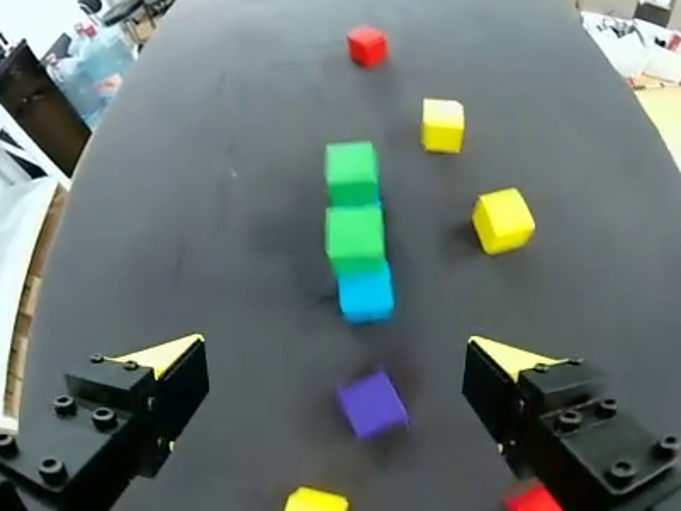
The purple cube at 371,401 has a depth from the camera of 19 cm.
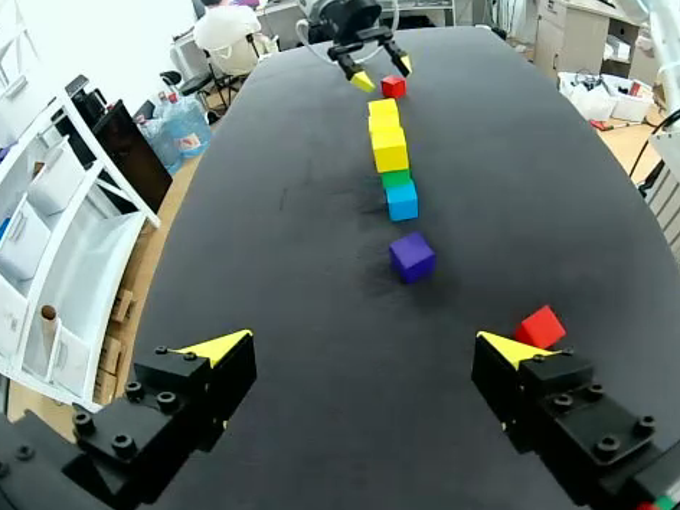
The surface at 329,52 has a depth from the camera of 43 cm.
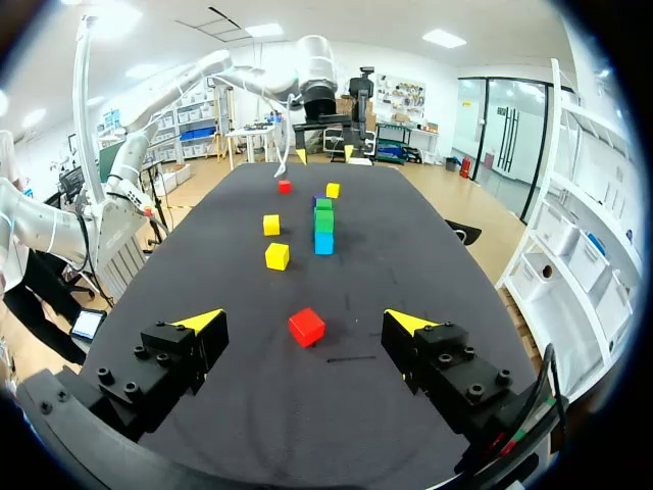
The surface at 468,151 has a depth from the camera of 358 cm.
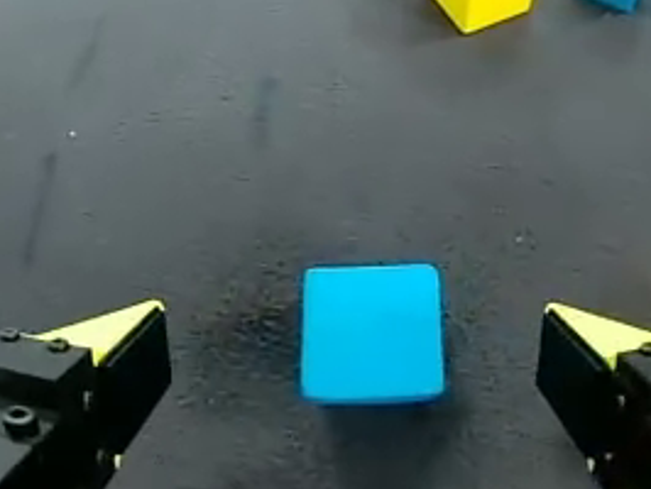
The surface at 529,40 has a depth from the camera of 17 cm.
